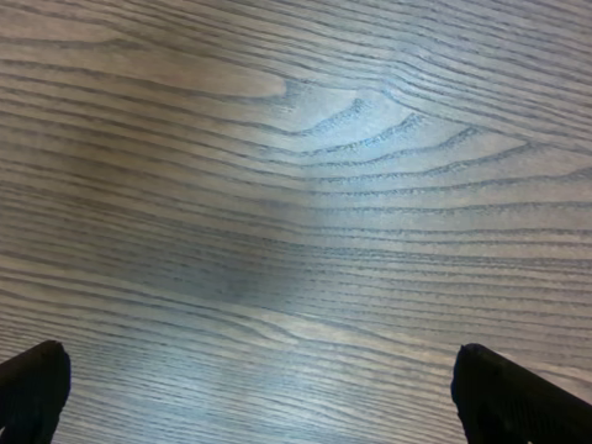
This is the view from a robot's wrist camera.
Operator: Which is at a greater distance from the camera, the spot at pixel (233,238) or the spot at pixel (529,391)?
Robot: The spot at pixel (233,238)
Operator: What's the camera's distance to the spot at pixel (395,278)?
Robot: Roughly 23 centimetres
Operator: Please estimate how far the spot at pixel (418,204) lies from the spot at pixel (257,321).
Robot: Roughly 11 centimetres
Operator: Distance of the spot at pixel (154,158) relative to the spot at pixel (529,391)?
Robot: Roughly 18 centimetres
